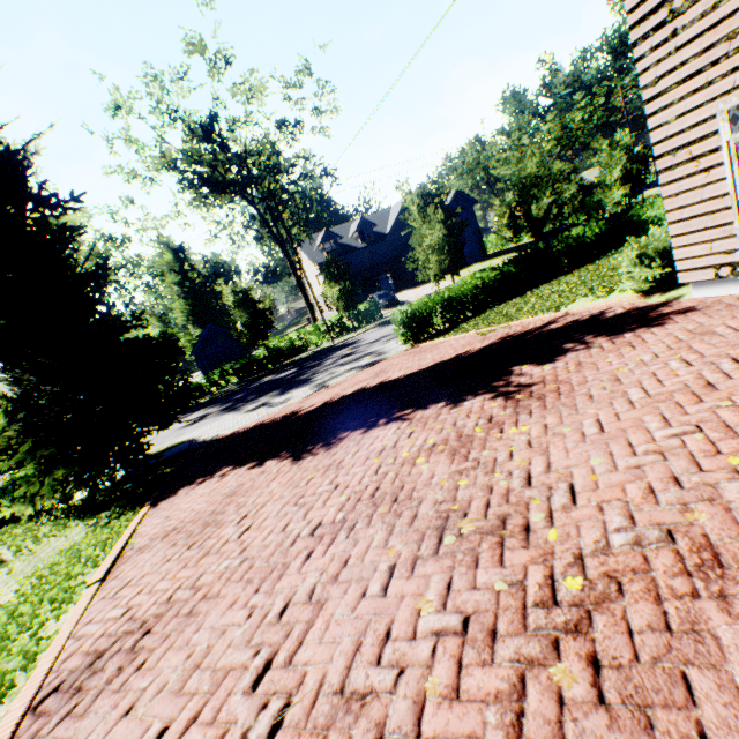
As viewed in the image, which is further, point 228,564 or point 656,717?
point 228,564

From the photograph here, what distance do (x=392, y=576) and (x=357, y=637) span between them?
1.65 ft

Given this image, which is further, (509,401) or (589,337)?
(589,337)

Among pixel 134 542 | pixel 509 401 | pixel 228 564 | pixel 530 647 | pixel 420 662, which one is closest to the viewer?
pixel 530 647

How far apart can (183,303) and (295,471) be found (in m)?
68.6

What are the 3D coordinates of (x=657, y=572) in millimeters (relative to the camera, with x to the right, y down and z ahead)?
(1597, 1124, 2049)

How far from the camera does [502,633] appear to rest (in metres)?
2.07

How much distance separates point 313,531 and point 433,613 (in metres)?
1.82

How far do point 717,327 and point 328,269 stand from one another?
2626cm

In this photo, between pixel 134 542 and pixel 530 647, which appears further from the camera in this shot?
pixel 134 542

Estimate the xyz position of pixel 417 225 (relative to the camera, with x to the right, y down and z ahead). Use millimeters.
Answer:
(2578, -7733, 19875)

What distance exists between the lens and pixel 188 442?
1527 centimetres

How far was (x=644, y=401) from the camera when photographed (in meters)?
3.72

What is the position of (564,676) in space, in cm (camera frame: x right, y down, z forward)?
(92, 146, 175)

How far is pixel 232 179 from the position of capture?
30.9 meters

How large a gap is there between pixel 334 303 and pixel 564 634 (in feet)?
93.2

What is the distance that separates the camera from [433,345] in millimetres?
13805

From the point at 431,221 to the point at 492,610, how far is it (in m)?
19.0

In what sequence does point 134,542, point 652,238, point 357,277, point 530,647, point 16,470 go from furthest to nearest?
point 357,277
point 16,470
point 652,238
point 134,542
point 530,647

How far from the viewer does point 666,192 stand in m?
5.57

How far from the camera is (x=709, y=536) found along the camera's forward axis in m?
2.12

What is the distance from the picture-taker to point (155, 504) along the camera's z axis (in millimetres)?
7762

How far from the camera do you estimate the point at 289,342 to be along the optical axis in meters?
30.7
